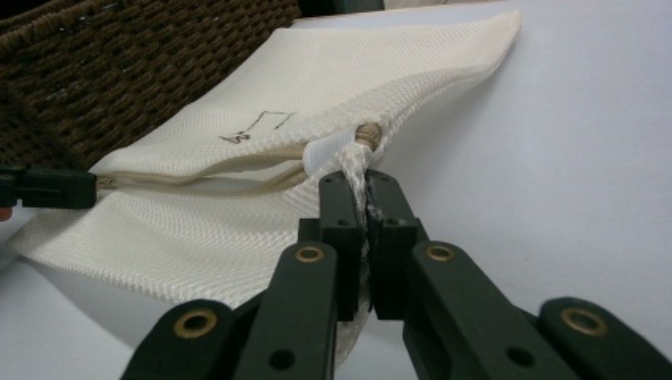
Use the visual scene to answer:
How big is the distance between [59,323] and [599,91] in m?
0.37

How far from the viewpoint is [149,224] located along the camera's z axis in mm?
219

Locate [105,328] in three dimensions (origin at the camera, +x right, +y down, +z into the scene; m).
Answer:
(-0.127, 0.077, 0.189)

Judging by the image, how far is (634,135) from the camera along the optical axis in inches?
7.51

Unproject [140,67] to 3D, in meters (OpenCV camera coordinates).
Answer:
(-0.178, -0.112, 0.313)

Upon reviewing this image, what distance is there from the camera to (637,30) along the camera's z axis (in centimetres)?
26.3

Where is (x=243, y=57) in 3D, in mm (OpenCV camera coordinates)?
(-111, -159, 414)

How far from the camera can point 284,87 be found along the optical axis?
1.112ft

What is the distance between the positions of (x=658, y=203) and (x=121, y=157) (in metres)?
0.33

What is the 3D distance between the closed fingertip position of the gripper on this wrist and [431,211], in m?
0.09

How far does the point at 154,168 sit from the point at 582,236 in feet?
0.84

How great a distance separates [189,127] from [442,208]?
0.782ft

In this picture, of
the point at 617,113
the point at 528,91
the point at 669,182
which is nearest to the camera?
the point at 669,182

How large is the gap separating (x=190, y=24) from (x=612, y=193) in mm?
376

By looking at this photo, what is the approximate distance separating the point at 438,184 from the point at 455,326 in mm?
157

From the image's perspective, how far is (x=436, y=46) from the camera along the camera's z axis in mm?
317

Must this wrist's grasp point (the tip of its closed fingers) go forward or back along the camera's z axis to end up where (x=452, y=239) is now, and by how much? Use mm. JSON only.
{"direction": "forward", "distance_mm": 61}

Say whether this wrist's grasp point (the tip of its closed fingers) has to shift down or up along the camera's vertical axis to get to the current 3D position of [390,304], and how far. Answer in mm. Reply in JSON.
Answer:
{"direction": "down", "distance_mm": 20}

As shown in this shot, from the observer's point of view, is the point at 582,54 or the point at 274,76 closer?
the point at 582,54

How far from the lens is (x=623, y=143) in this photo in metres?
0.19

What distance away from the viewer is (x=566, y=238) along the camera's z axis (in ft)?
0.52

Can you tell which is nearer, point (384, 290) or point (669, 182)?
point (384, 290)

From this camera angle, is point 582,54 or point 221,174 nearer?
point 221,174

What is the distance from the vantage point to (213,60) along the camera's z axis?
1.244ft

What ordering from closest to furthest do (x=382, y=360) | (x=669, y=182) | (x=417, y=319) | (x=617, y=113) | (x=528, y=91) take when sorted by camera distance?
(x=417, y=319), (x=382, y=360), (x=669, y=182), (x=617, y=113), (x=528, y=91)

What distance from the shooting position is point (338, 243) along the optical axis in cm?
7.8

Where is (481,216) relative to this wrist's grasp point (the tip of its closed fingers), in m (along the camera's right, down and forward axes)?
(0.067, 0.007, 0.067)
